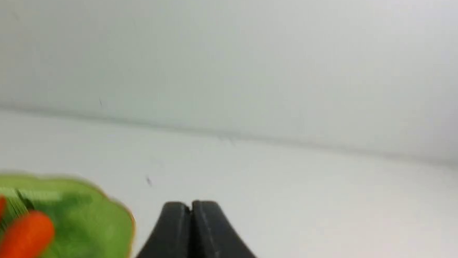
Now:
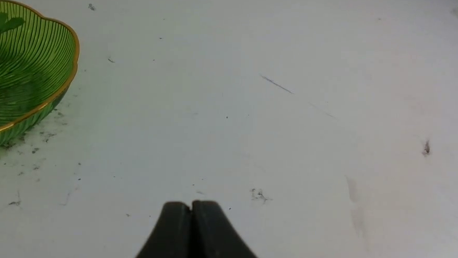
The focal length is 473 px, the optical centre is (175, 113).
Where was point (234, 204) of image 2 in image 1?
out of view
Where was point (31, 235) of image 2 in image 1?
out of view
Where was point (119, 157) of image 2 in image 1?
out of view
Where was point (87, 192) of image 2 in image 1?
out of view
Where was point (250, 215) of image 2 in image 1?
out of view
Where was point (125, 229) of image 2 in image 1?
out of view
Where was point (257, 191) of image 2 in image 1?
out of view
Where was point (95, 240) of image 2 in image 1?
out of view
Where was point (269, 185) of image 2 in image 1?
out of view
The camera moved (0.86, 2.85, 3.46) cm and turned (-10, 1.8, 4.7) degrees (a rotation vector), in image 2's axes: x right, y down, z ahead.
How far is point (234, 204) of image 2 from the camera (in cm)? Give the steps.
Same point in image 1: out of view, so can't triangulate
Depth: about 32.0 cm
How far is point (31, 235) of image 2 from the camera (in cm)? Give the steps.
Same point in image 1: out of view, so can't triangulate
Depth: about 29.2 cm
